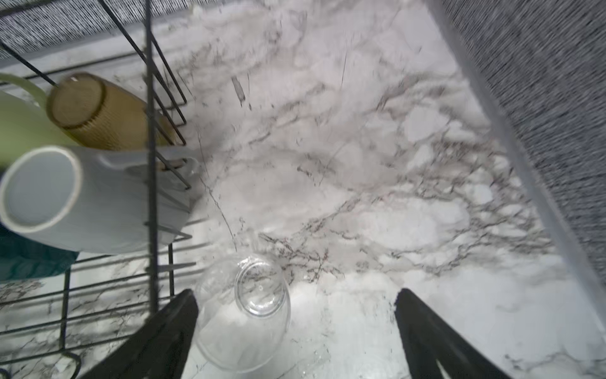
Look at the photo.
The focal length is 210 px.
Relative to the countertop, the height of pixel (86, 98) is 10.3 cm.
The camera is 24.4 cm above the countertop.
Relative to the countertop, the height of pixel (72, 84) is 10.4 cm.
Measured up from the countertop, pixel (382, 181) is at 0.0 cm.
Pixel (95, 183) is 12.0 cm above the countertop.
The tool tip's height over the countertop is 14.0 cm.
